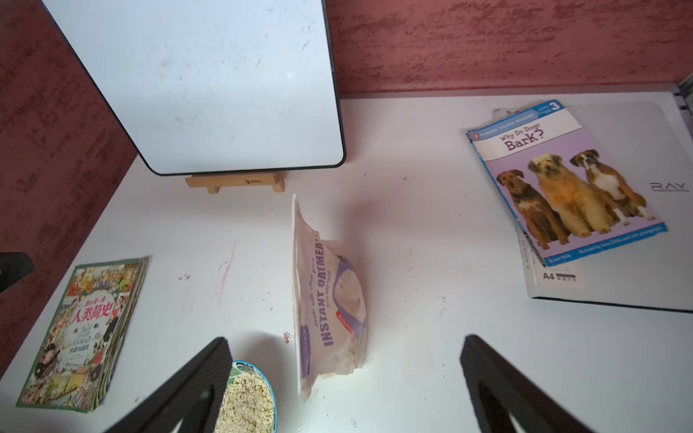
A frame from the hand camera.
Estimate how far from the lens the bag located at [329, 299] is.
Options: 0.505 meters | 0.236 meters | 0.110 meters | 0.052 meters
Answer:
0.236 meters
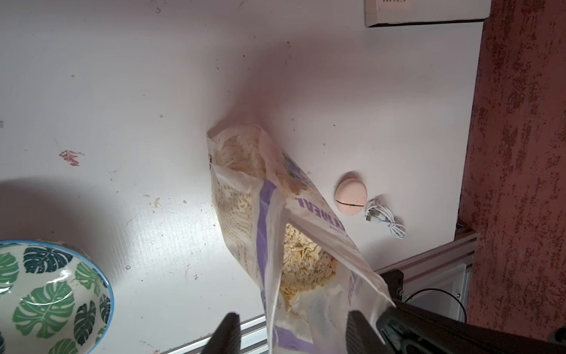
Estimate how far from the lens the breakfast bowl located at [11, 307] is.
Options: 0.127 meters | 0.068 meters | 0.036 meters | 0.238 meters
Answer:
0.238 meters
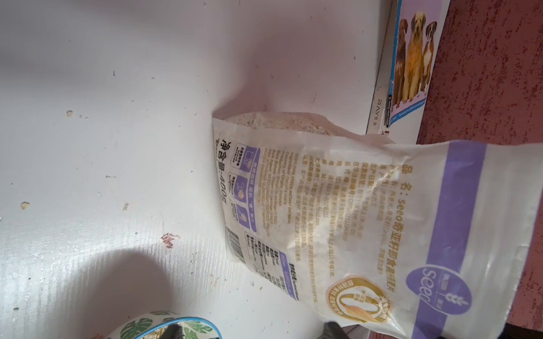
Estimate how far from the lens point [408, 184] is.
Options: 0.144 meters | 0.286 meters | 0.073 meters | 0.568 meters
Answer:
0.144 meters
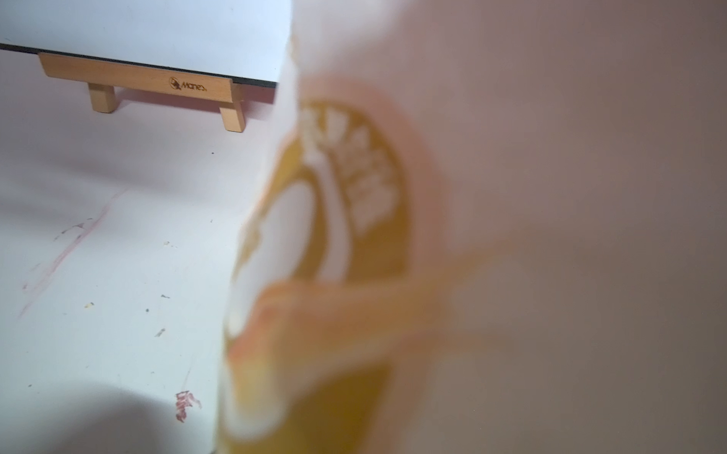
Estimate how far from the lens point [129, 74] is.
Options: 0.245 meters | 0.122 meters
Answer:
0.245 meters
